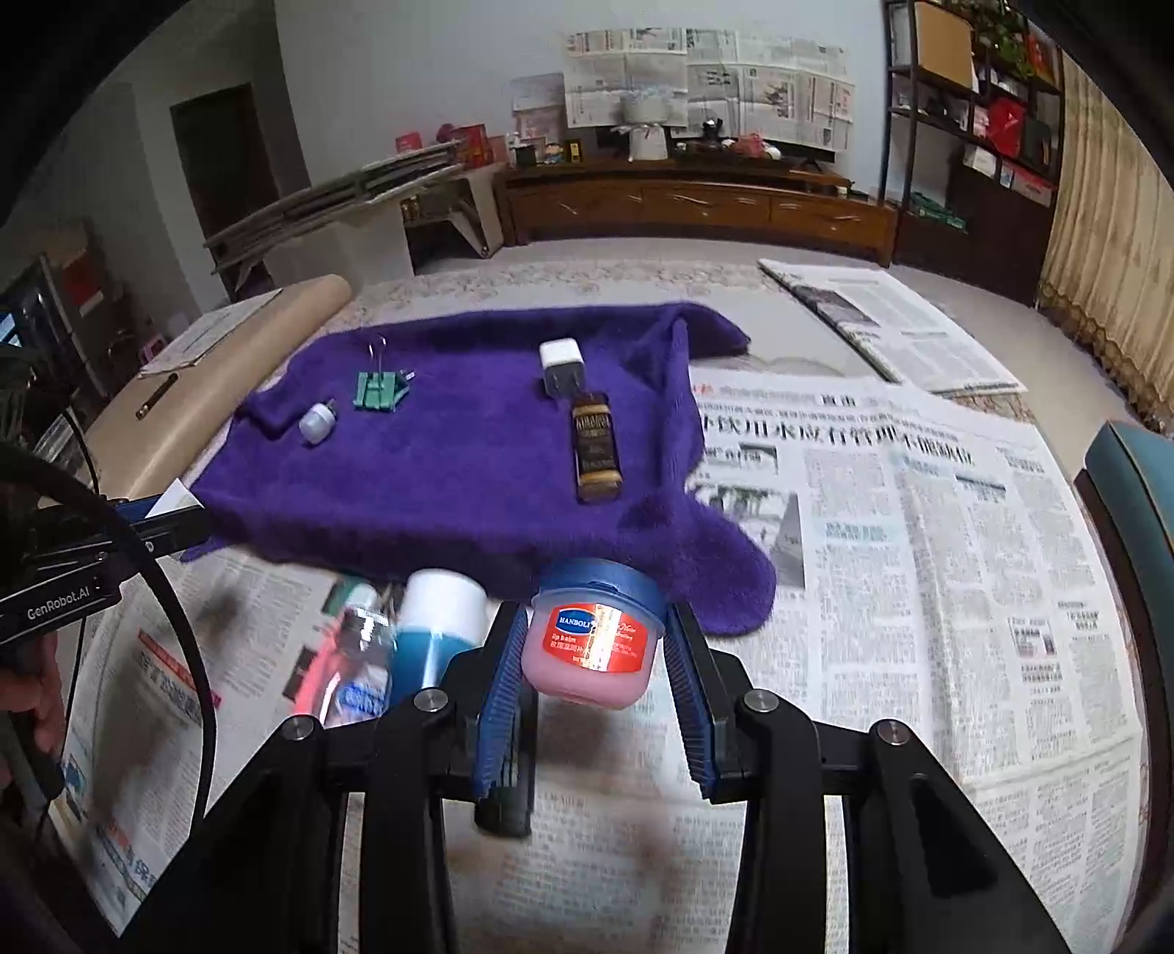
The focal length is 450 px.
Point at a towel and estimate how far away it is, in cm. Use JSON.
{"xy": [462, 481], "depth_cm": 24.7}
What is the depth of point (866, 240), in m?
1.505
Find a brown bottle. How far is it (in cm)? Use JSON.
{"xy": [596, 461], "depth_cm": 23.3}
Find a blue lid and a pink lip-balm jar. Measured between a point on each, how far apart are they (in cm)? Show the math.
Blue lid: pixel (601, 574), depth ≈ 11.4 cm
Pink lip-balm jar: pixel (596, 627), depth ≈ 10.6 cm
Gap in the image plane ≈ 1.2 cm
Depth gap = 11.4 - 10.6 = 0.8 cm
Straight-line distance = √(gap in the image plane² + depth gap²) = √(1.2² + 0.8²) = 1.4 cm
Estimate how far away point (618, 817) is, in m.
0.134
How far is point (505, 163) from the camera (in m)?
1.735
